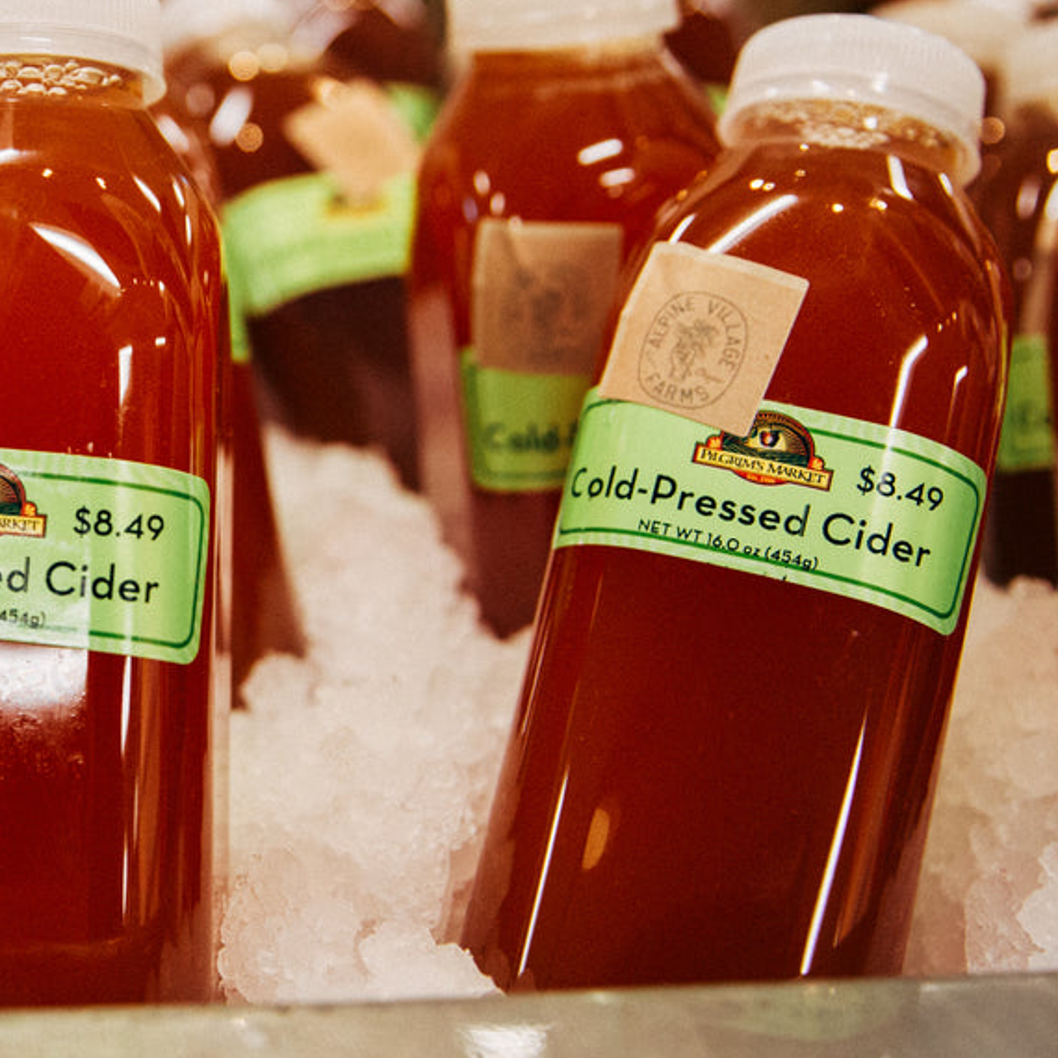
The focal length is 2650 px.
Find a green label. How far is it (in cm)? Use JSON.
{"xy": [784, 502], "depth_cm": 39.9}
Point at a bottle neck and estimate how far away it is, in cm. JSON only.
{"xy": [849, 132], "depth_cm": 43.0}
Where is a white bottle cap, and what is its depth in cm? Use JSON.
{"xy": [32, 13], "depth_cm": 41.3}
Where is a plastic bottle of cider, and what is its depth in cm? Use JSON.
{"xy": [8, 526], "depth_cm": 38.8}
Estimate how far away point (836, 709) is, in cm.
40.6
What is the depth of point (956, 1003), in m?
0.361
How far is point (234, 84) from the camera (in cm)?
59.0
